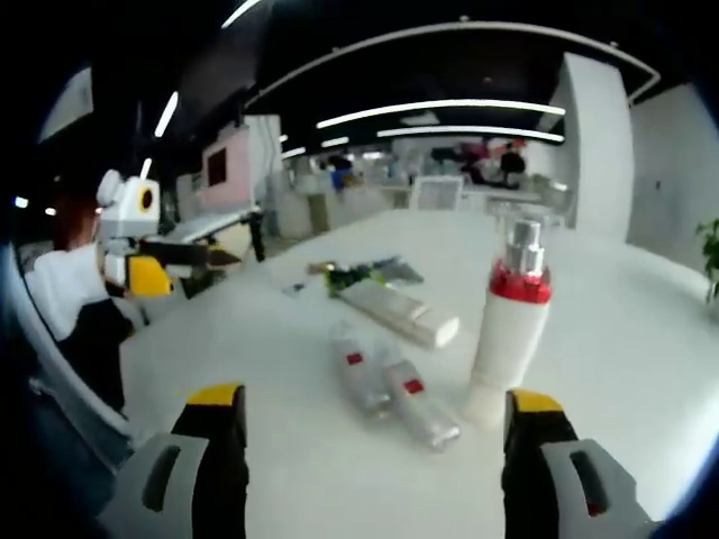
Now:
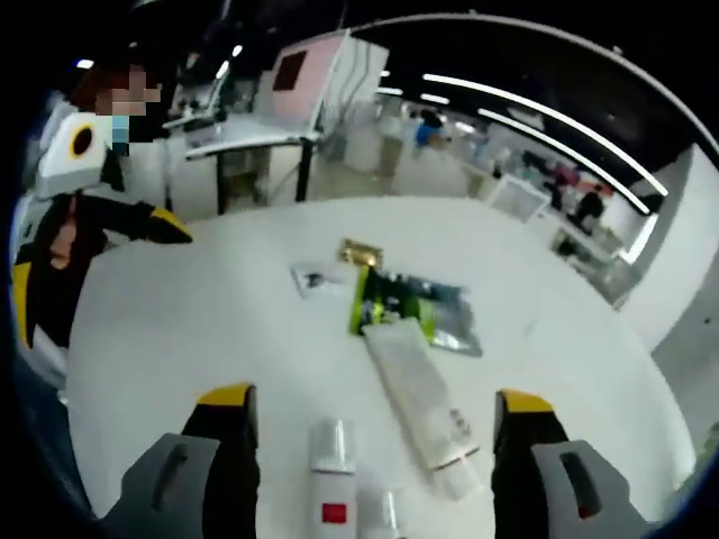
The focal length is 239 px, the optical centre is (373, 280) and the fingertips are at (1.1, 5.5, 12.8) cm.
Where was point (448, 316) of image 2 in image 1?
[391, 271]
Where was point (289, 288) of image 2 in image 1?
[282, 297]
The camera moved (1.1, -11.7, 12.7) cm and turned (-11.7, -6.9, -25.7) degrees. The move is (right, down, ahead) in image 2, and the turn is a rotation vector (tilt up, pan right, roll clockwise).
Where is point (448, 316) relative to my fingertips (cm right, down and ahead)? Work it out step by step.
In image 1: (391, 271)
Lens distortion: small
With the camera's turn undone = (391, 271) rotated by (11.7, 6.9, 25.7) degrees = (434, 238)
Parallax in y = 238 - 316 = -78 px
Pixels from centre = 238 - 280 = -42 px
Depth = (focal length * move down - pixels from centre * move ahead) / parallax = (239 * (-11.7) - (-42) * 12.7) / (-78) = (-2796.3 - (-533.4)) / (-78) = -2262.9 / (-78) = 29.0 cm
Right of the camera ≈ 9.5 cm
Down from the camera ≈ 4.5 cm
From the fingertips = (right, down, depth) - fingertips = (9.5, 4.5, 29.0) - (1.1, 5.5, 12.8) = (8.4, -1.0, 16.2) cm
Would the fingertips close on that exact spot? no
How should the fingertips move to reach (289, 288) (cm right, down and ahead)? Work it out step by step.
In image 1: (282, 297)
Lens distortion: small
With the camera's turn undone = (282, 297) rotated by (11.7, 6.9, 25.7) degrees = (324, 215)
Parallax in y = 215 - 288 = -73 px
Pixels from centre = 215 - 280 = -65 px
Depth = (focal length * move down - pixels from centre * move ahead) / parallax = (239 * (-11.7) - (-65) * 12.7) / (-73) = (-2796.3 - (-825.5)) / (-73) = -1970.8 / (-73) = 27.0 cm
Right of the camera ≈ -10.0 cm
Down from the camera ≈ 0.9 cm
From the fingertips = (right, down, depth) - fingertips = (-10.0, 0.9, 27.0) - (1.1, 5.5, 12.8) = (-11.1, -4.6, 14.2) cm
Would the fingertips close on that exact spot? no
